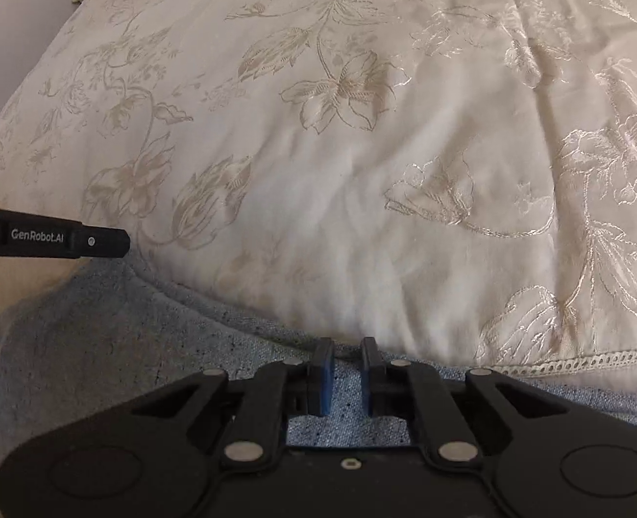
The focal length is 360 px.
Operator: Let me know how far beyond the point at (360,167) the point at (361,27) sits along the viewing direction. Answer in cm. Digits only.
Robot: 3.8
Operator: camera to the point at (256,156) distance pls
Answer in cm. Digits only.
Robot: 18.3
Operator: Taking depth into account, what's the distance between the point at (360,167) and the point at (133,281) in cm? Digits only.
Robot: 13.5
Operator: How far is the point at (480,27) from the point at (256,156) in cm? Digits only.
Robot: 15.7
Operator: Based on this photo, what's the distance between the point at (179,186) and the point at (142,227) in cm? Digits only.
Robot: 3.1
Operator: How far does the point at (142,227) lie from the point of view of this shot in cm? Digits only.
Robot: 19.2
